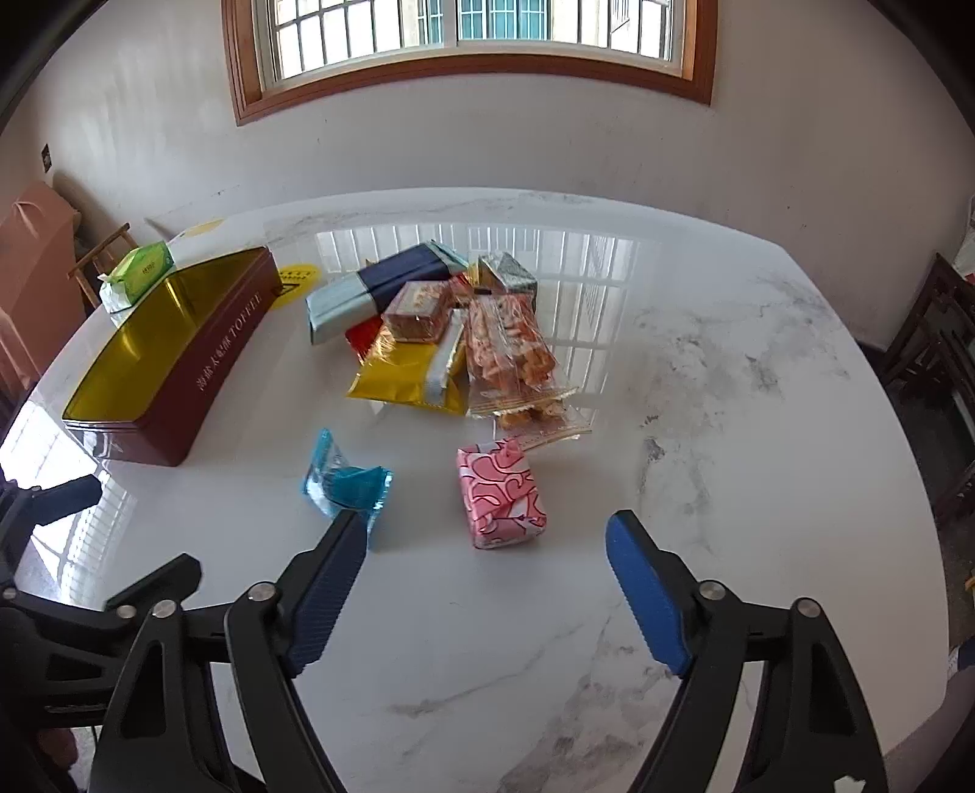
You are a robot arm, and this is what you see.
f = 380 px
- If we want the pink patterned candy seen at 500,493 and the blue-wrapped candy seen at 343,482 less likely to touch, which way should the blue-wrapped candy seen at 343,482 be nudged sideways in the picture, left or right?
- Left
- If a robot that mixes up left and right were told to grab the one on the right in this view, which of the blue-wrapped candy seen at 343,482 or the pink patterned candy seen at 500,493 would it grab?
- The blue-wrapped candy
